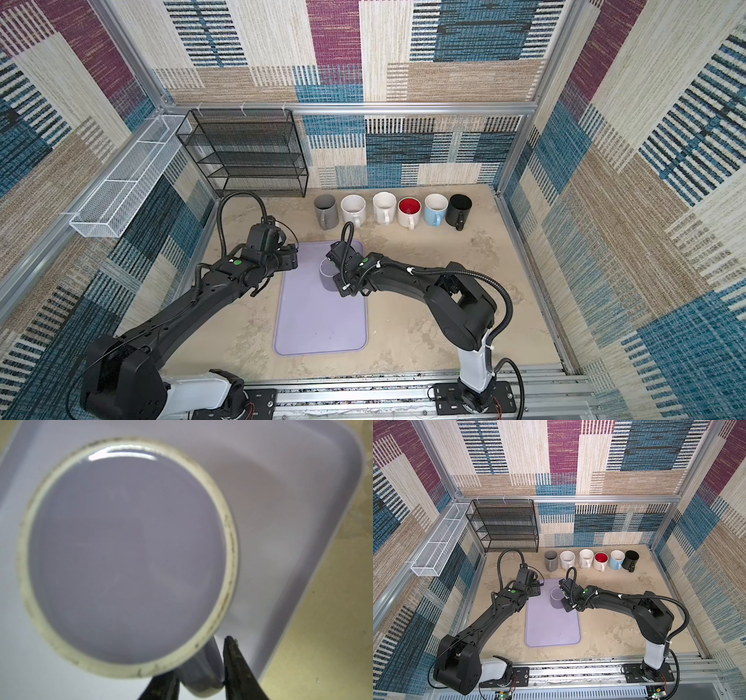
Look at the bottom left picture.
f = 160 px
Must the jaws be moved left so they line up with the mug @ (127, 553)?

Yes.

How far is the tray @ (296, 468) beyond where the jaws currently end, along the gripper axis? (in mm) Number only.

88

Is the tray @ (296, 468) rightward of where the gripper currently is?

Yes.

